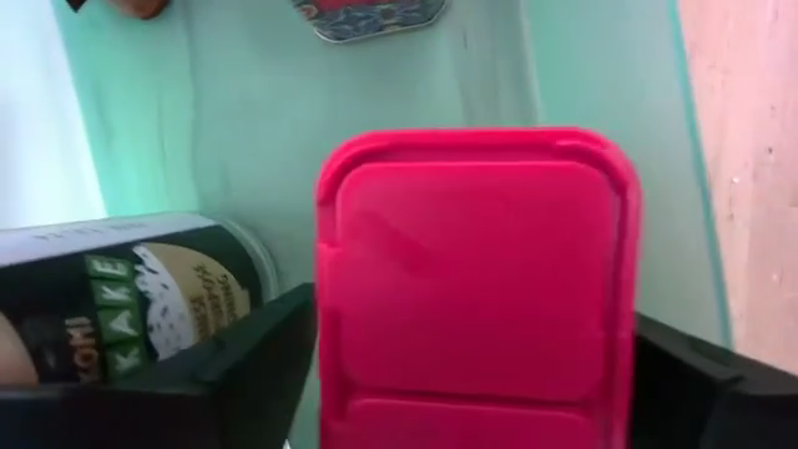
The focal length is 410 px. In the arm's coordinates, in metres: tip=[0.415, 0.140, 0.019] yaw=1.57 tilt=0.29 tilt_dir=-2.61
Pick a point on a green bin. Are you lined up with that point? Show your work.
Green bin: pixel (412, 86)
Spot straight below the gripper: (439, 299)
Error right in the picture ≈ -0.012 m
Error up in the picture ≈ 0.064 m
Picture right, in the arm's axes = (cos(yaw), sin(yaw)) = (cos(1.57), sin(1.57)) = (0.001, 1.000)
Picture up, in the arm's axes = (-sin(yaw), cos(yaw)) = (-1.000, 0.001)
Move = error right × picture right + error up × picture up = -0.012 × (0.001, 1.000) + 0.064 × (-1.000, 0.001) = (-0.064, -0.012) m
Target = tip + move = (0.415, 0.140) + (-0.064, -0.012) = (0.351, 0.128) m
Distance to move = √((-0.064)² + (-0.012)²) = 0.065 m
Lined up (within 0.02 m)? 0.065 ≥ 0.02, so no
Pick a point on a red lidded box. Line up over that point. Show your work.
Red lidded box: pixel (474, 250)
Spot straight below the gripper: (439, 299)
Error right in the picture ≈ 0.008 m
Error up in the picture ≈ 0.019 m
Picture right, in the arm's axes = (cos(yaw), sin(yaw)) = (cos(1.57), sin(1.57)) = (0.001, 1.000)
Picture up, in the arm's axes = (-sin(yaw), cos(yaw)) = (-1.000, 0.001)
Move = error right × picture right + error up × picture up = 0.008 × (0.001, 1.000) + 0.019 × (-1.000, 0.001) = (-0.019, 0.008) m
Target = tip + move = (0.415, 0.140) + (-0.019, 0.008) = (0.396, 0.148) m
Distance to move = √((-0.019)² + 0.008²) = 0.021 m
Lined up before the move (within 0.02 m)? 0.021 ≥ 0.02, so no
